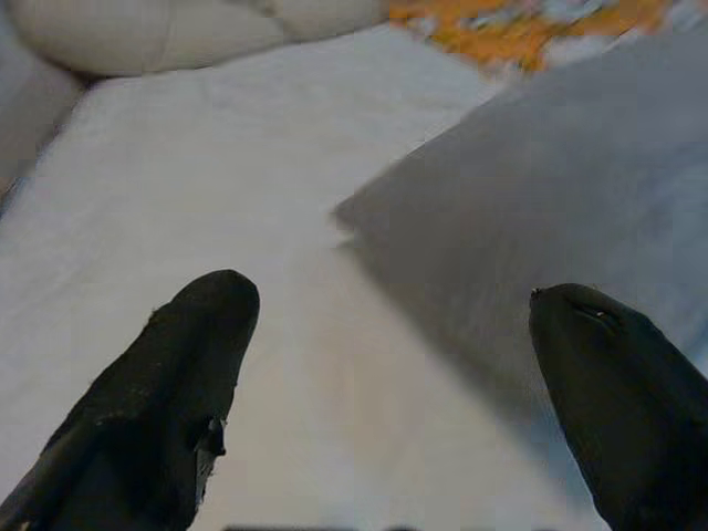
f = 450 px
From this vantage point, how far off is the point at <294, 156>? 0.573 metres.
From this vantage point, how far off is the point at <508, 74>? 0.694 metres.
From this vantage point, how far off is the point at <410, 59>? 0.812 metres.
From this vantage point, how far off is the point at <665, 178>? 0.223 metres.
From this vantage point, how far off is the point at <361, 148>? 0.570 metres.
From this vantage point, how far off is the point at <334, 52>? 0.884 metres.
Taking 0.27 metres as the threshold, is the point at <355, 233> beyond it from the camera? Yes.
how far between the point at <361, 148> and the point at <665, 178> 0.393 metres.
